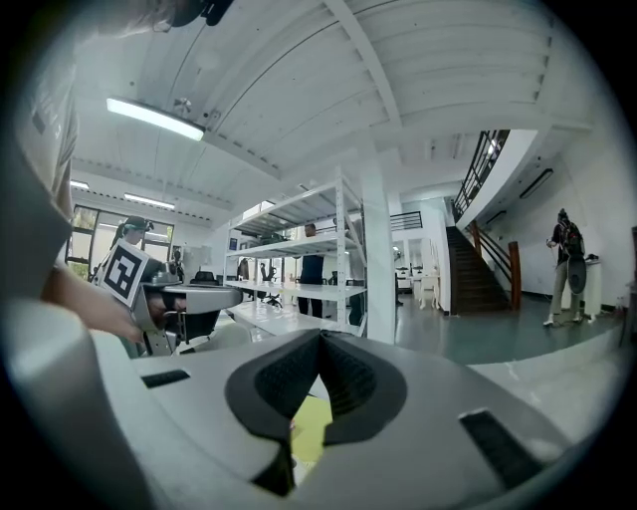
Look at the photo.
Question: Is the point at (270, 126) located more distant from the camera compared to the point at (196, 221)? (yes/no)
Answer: no

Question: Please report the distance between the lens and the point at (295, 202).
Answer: 1.42 m

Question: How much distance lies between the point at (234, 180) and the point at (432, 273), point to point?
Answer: 4.80 m

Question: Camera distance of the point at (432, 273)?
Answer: 3.07 m

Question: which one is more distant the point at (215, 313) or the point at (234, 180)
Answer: the point at (234, 180)

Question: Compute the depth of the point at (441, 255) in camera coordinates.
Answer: 2.61 m

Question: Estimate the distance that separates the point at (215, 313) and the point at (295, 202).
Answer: 1.36 m

